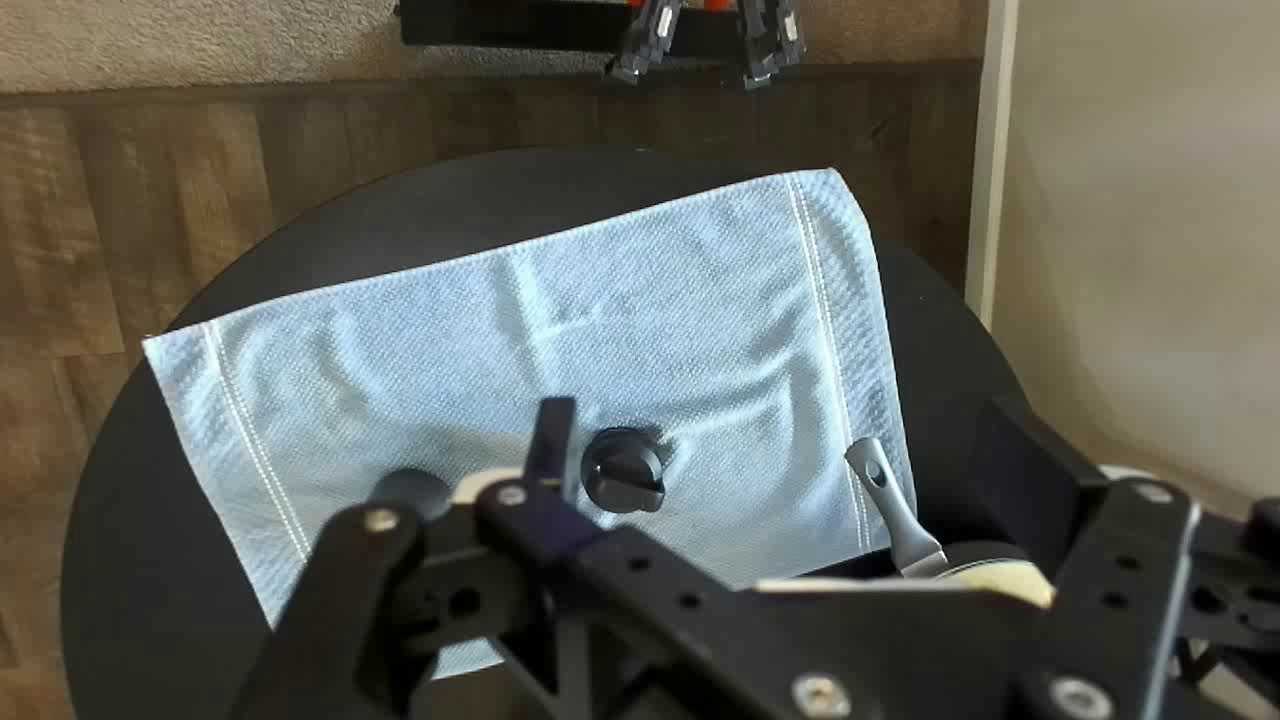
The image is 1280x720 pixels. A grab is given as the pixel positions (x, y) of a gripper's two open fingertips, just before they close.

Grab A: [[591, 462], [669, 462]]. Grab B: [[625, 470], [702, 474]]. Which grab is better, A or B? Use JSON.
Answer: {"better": "A", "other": "finger_hits_object"}

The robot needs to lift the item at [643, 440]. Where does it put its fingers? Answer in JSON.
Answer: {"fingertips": [[589, 472], [671, 471]]}

